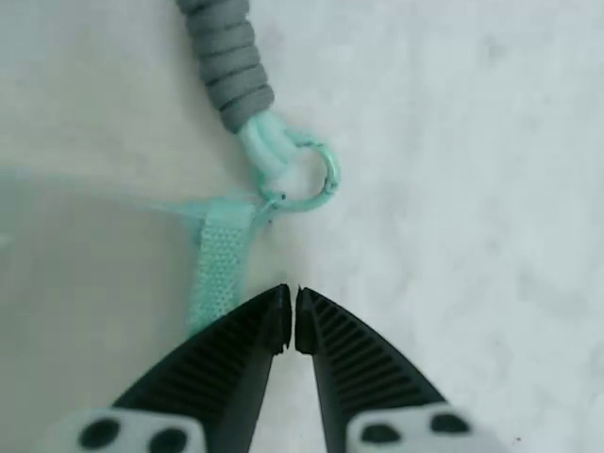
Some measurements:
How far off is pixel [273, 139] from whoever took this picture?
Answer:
It's about 0.137 meters away.
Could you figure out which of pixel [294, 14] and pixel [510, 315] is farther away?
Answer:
Pixel [510, 315] is deeper.
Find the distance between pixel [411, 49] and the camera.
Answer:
Close to 0.154 meters.
